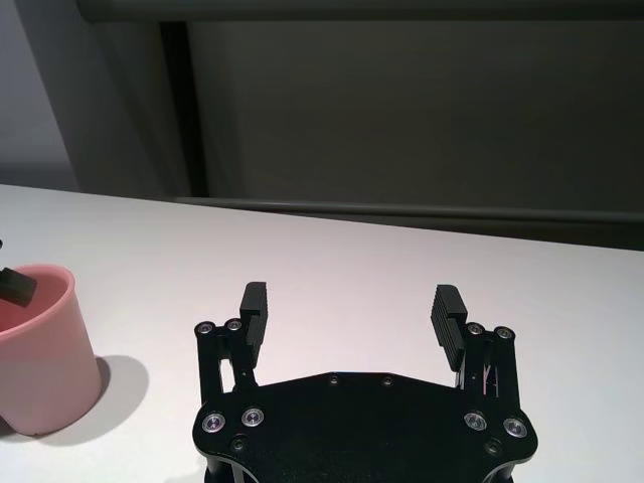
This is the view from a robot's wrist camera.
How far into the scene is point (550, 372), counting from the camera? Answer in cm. Roughly 27.8 centimetres from the viewpoint.
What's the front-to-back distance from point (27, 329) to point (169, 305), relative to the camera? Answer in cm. Something like 14.3 centimetres.
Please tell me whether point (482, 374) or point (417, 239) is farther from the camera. Point (417, 239), by depth.
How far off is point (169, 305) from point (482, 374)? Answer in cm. About 27.9 centimetres.
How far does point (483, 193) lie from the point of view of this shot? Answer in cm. Point (483, 193) sits about 90.2 centimetres away.
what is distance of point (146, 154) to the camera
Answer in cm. Close to 79.5 centimetres.
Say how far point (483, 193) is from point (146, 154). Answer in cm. ~73.3 centimetres
